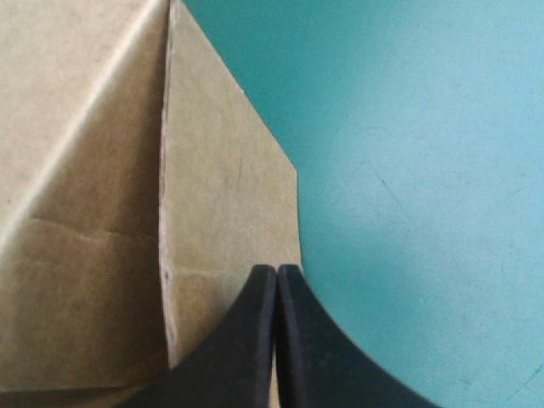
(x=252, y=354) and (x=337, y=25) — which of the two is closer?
(x=252, y=354)

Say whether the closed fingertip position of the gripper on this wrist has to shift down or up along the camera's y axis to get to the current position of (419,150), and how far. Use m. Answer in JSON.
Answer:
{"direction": "up", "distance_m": 0.053}

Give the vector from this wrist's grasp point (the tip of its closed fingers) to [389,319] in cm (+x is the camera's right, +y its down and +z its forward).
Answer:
(6.9, 4.8, 12.7)

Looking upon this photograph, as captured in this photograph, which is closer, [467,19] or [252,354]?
[252,354]

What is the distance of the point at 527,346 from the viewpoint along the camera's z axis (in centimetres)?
23.1

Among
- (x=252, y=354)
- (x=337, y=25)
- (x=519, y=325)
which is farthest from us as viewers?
(x=337, y=25)

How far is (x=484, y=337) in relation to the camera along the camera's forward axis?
0.777 ft

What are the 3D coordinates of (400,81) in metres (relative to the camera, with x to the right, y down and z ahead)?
(0.082, -0.065, 0.267)

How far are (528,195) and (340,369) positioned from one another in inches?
8.60

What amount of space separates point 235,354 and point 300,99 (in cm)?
22.6

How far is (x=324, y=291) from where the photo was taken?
26.1 cm

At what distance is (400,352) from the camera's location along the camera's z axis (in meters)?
0.246

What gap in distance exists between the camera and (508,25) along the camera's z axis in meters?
0.255

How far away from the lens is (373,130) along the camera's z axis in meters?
0.267

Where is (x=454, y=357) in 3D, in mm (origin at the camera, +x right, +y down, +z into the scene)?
(103, 98, 239)

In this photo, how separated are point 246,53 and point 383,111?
0.103 meters

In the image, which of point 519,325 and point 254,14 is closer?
point 519,325

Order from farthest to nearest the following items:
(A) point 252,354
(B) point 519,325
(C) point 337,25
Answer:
(C) point 337,25 → (B) point 519,325 → (A) point 252,354

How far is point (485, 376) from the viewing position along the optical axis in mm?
234

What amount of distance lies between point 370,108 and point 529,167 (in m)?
0.097

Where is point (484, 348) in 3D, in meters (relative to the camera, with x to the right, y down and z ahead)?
(0.119, 0.092, 0.236)

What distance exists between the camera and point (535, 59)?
24.9 centimetres

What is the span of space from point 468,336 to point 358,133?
134mm

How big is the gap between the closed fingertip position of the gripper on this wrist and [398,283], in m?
0.152

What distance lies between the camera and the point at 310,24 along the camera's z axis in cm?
28.6

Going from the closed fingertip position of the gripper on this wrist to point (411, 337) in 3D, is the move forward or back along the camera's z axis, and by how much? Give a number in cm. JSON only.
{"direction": "forward", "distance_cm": 12.3}
